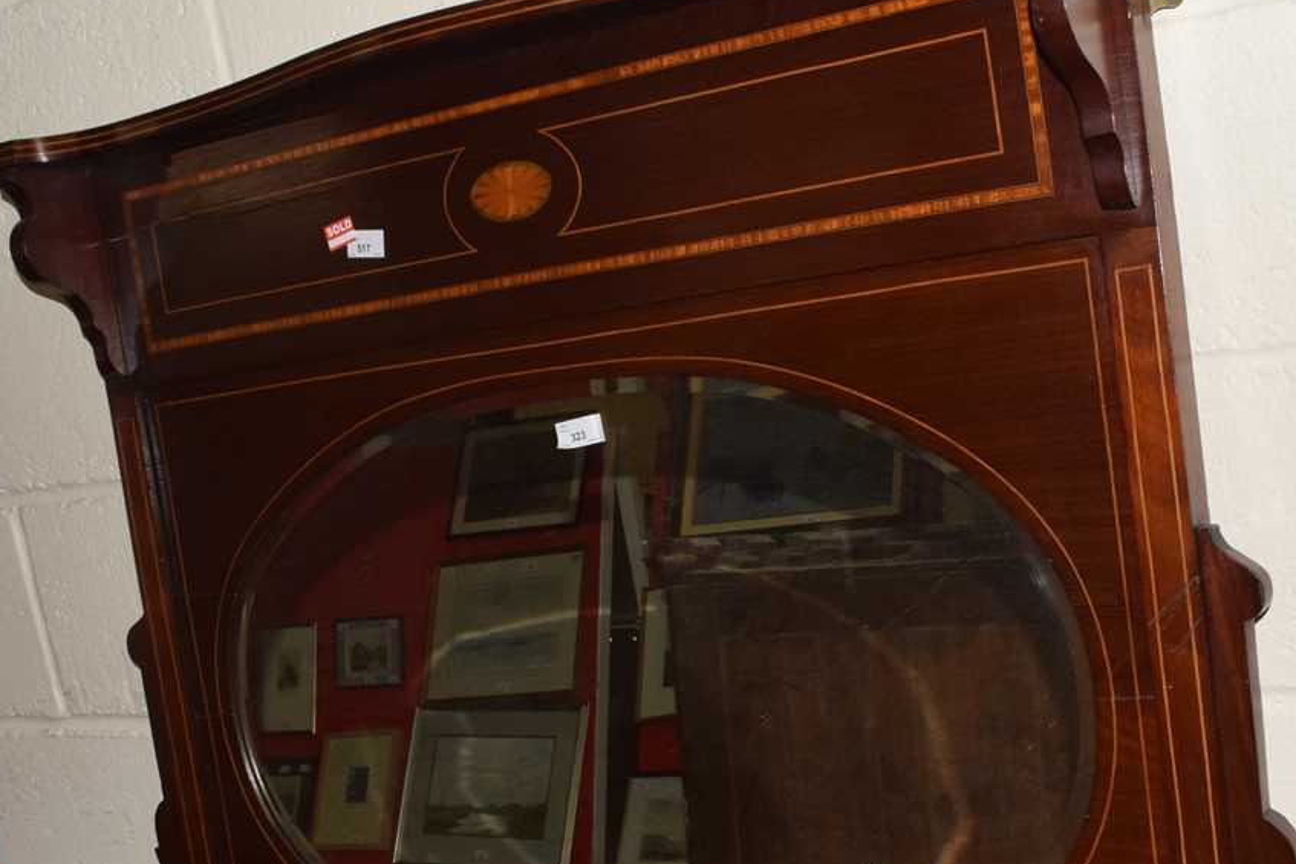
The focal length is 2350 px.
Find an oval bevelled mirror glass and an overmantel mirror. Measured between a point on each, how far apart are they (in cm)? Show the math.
Oval bevelled mirror glass: pixel (666, 698), depth ≈ 176.4 cm
Overmantel mirror: pixel (707, 554), depth ≈ 173.1 cm
Difference in the image plane ≈ 11.4 cm
Depth difference = 176.4 − 173.1 = 3.3 cm
Distance = √(difference in the image plane² + depth difference²) = √(11.4² + 3.3²) = 11.9 cm
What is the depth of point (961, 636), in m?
1.638
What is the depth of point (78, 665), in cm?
225.6
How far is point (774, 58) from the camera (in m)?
1.609
